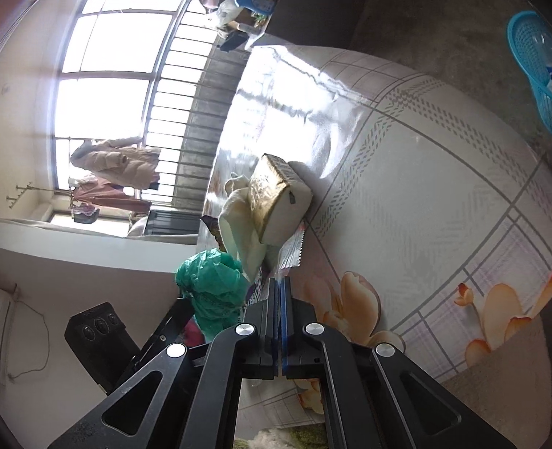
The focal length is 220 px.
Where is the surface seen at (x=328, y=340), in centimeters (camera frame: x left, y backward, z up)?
(-1.9, -7.1, -4.1)

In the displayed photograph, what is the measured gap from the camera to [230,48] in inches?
52.81

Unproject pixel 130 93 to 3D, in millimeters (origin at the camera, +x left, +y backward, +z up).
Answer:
(1492, -1623, 1342)

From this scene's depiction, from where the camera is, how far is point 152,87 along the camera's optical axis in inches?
65.34

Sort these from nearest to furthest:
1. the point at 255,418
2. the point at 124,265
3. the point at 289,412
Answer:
the point at 289,412 < the point at 255,418 < the point at 124,265

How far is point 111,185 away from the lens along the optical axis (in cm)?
166.9

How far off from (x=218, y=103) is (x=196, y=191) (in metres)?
1.076

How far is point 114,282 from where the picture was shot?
1.096 meters

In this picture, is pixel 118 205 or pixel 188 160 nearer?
pixel 118 205

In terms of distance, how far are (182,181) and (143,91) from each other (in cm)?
115.6

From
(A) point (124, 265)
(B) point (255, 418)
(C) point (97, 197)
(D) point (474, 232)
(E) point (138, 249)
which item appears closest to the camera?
(D) point (474, 232)

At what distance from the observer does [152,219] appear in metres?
1.733

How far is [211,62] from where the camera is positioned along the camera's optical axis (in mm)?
1718

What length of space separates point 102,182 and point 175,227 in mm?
926

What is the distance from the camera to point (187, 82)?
177.5 cm

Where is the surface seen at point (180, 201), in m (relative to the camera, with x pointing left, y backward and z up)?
(1.163, -2.546, 0.279)

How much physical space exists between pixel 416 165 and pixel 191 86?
2369mm

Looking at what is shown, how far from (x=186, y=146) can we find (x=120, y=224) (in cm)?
125.9

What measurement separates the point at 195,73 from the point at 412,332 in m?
2.437

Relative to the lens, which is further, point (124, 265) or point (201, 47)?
point (201, 47)

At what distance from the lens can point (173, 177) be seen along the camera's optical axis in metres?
2.334

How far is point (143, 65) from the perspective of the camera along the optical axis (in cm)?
151.0

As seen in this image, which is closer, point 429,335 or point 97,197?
point 429,335
